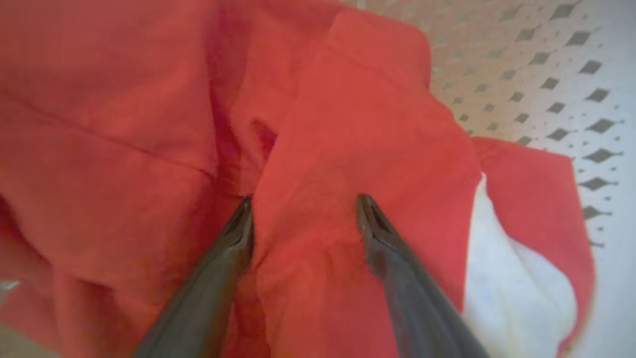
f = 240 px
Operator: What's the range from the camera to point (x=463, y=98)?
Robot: About 22.8 centimeters.
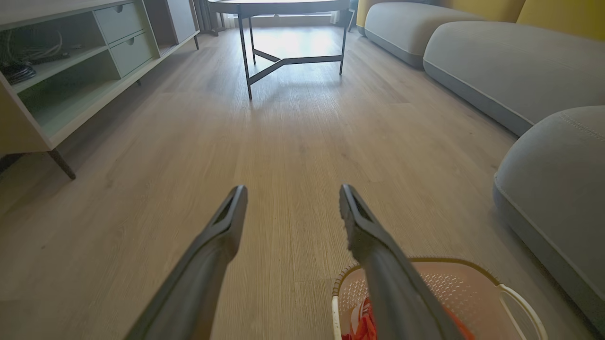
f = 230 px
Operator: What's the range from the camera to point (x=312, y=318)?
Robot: About 48.0 centimeters.
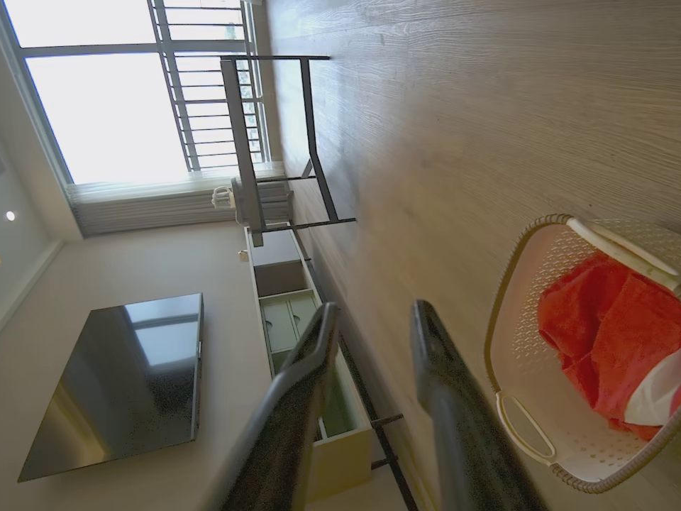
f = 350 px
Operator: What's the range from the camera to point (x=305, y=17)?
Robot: About 193.1 centimeters.
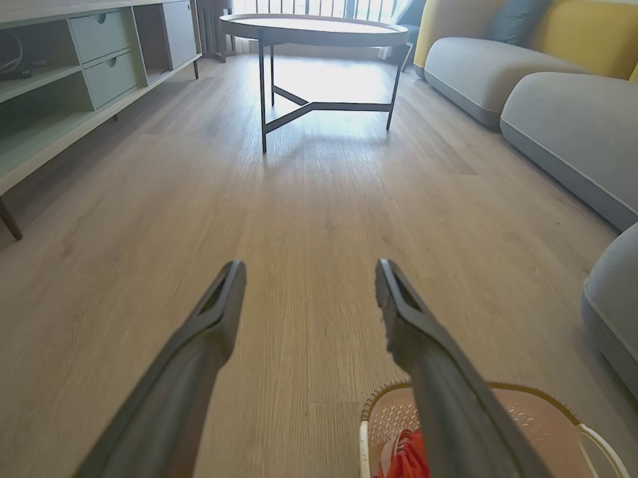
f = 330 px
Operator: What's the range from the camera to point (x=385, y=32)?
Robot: About 117.5 centimeters.
